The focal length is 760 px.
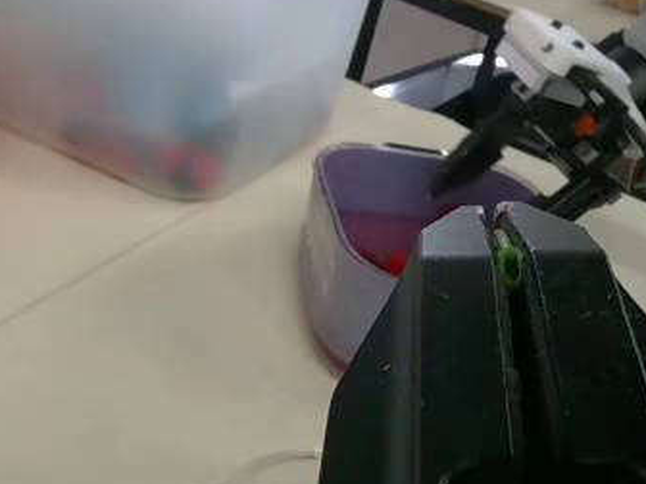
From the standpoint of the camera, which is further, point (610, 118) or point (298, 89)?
point (298, 89)

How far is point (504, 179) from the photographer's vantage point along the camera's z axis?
1.509 feet

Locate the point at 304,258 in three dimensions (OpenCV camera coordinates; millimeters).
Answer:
(-9, 9, 431)

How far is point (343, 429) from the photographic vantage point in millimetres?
65

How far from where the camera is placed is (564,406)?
0.195 ft

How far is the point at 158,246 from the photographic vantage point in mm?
466

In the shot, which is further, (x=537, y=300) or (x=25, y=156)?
(x=25, y=156)

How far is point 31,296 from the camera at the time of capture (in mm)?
408

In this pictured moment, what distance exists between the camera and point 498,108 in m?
0.40

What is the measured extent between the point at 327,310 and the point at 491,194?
0.481 ft

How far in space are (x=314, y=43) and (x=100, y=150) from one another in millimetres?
158

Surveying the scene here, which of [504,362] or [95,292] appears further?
[95,292]

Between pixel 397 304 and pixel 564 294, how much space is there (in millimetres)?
16

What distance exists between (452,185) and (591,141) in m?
0.10

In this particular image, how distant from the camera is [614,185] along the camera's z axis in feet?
1.27

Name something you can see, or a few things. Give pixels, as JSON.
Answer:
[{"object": "thin green stem", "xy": [510, 262]}]

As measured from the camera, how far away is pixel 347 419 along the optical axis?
0.215 feet

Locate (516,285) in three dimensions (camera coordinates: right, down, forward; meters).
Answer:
(0.019, 0.004, 0.074)
